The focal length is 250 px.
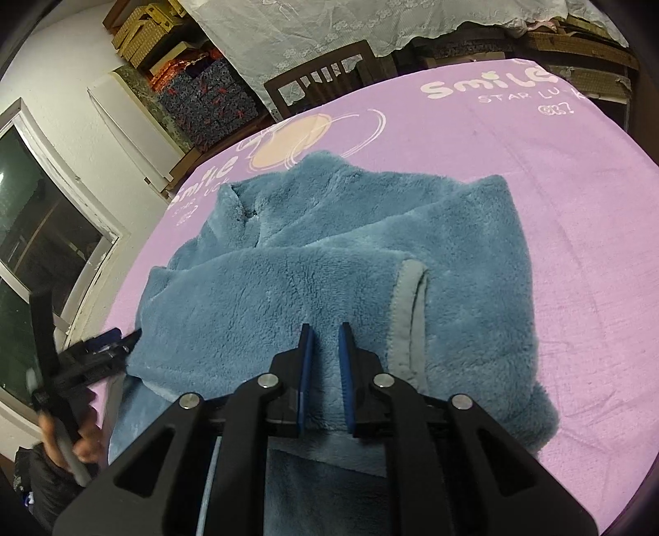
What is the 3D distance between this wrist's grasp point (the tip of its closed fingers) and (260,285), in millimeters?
48

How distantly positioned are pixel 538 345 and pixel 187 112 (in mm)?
1579

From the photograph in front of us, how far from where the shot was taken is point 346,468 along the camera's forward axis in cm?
7.8

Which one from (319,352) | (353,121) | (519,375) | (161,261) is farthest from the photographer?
(161,261)

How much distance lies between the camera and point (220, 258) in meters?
0.174

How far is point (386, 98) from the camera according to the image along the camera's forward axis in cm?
31.9

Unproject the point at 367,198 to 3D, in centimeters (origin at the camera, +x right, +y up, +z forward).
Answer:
(2.9, 5.1, 17.3)

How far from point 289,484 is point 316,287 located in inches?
3.78

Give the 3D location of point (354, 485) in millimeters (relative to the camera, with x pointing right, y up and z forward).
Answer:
(12, -87, 75)

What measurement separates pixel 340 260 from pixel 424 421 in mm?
79

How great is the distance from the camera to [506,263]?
9.5cm

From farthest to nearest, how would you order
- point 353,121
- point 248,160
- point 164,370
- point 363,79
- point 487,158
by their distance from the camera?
point 363,79
point 248,160
point 353,121
point 487,158
point 164,370

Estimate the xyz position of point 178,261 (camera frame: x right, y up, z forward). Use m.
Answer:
(-0.169, 0.011, 0.255)

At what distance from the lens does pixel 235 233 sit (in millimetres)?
222

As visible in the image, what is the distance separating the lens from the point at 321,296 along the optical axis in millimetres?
116

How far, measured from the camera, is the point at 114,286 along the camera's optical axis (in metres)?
0.906

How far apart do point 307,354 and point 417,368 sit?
4.2 centimetres

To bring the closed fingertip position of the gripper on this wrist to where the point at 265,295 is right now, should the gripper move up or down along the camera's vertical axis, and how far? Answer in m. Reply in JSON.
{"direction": "up", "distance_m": 0.024}

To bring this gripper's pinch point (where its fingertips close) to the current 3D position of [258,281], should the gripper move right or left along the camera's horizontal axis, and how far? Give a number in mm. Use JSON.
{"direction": "left", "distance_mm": 39}

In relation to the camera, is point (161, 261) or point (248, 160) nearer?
point (161, 261)

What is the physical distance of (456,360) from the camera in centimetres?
8.2

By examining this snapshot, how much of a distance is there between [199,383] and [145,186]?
4.476 ft

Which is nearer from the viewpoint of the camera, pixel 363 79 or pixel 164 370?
pixel 164 370

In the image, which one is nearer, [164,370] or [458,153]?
[164,370]

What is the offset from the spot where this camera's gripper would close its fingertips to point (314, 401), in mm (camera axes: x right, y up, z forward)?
(-6, -18, -34)

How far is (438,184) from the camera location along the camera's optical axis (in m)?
0.149

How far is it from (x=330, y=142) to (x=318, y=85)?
57.4 centimetres
